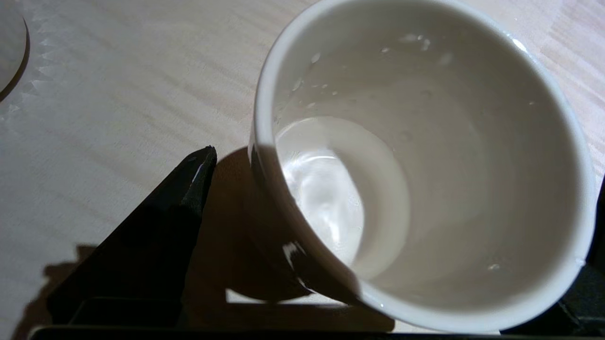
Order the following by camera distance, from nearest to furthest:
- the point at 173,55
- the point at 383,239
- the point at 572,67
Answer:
the point at 383,239
the point at 173,55
the point at 572,67

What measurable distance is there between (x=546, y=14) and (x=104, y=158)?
1.105 feet

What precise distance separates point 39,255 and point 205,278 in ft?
0.240

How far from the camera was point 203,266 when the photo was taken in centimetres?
14.3

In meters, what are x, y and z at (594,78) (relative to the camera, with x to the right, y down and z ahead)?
(0.225, -0.074, 0.233)

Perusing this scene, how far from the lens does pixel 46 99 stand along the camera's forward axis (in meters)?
0.157

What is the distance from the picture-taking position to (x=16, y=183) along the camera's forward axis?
0.468ft

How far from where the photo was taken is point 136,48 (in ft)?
0.581

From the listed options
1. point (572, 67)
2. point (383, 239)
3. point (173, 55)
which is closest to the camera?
point (383, 239)

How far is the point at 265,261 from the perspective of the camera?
150 mm

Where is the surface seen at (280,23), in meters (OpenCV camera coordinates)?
(-0.014, -0.101, 0.204)

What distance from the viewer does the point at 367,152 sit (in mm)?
152

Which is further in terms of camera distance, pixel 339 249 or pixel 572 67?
pixel 572 67

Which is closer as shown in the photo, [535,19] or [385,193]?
[385,193]

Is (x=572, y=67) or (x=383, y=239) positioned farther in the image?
(x=572, y=67)

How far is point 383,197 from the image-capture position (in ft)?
0.489

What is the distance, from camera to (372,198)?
0.152 meters

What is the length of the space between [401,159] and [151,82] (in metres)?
0.142

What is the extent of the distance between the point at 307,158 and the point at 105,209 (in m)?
0.101

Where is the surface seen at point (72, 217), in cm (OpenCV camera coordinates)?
(-10.8, 2.0, 14.3)

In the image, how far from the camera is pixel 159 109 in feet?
0.556

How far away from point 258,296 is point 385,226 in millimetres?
69

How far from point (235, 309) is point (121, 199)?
77mm
